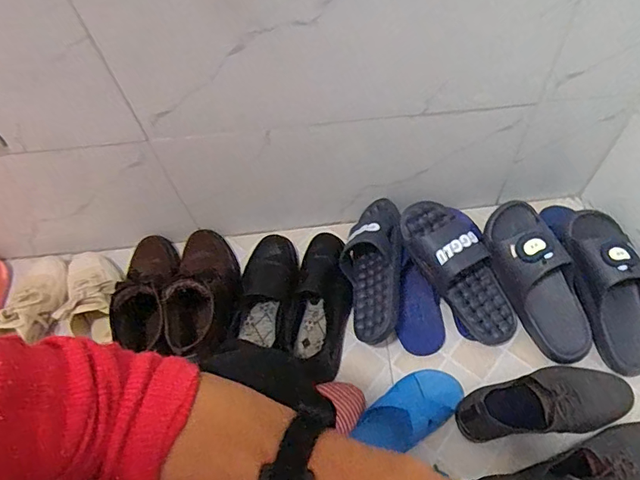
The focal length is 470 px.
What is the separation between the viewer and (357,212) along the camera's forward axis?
956 millimetres

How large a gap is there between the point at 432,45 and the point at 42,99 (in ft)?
1.901

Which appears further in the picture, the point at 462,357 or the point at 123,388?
the point at 462,357

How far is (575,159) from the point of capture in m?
0.857

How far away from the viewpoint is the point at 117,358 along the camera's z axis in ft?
1.035

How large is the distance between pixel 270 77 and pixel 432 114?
264mm

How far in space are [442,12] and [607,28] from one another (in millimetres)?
227

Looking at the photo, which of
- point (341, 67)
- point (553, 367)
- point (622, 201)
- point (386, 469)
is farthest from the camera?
point (622, 201)

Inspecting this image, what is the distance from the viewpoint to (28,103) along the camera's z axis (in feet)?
2.441

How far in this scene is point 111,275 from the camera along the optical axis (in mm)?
962

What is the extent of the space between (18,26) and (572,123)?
824 millimetres

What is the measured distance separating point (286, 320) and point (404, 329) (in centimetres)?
21.6

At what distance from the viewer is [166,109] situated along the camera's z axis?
28.93 inches

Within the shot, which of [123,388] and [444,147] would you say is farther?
[444,147]

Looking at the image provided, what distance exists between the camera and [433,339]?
0.832 metres

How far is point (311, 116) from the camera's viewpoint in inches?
29.44

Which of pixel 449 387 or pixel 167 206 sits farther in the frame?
pixel 167 206

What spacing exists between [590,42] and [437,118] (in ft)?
0.777

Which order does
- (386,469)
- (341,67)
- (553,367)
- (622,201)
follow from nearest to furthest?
1. (386,469)
2. (341,67)
3. (553,367)
4. (622,201)

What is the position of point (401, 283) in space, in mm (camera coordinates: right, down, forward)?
(147, 78, 836)

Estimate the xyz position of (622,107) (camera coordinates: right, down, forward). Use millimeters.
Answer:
(503, -219, 751)

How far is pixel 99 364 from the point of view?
0.997 feet

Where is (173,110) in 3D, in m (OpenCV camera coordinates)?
(-0.220, -0.197, 0.736)
